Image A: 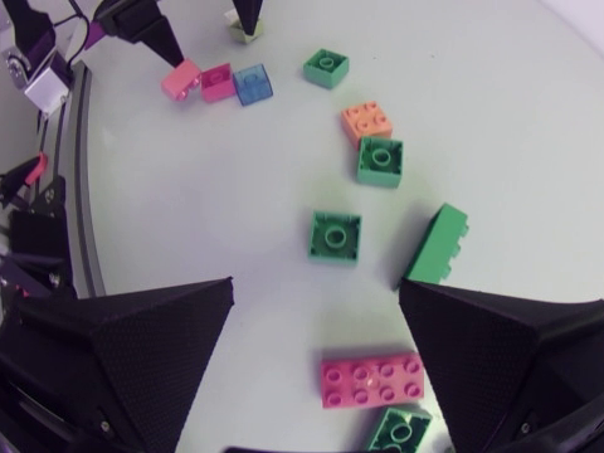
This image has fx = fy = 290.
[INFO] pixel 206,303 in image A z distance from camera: 9.1 centimeters.
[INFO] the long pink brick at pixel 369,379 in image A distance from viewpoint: 15.0 centimeters.
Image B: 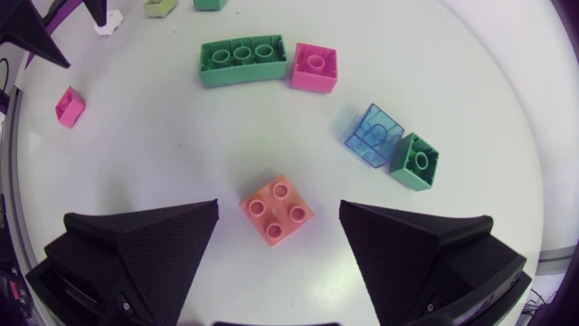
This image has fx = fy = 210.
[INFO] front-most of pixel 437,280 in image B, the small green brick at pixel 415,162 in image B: Pixel 437,280 in image B.
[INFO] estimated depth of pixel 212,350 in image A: 9.5 centimeters.
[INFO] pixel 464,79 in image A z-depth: 23.7 centimeters.
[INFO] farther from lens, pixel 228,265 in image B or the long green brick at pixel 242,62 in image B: The long green brick at pixel 242,62 in image B.
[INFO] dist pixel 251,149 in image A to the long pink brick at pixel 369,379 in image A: 19.6 centimeters.
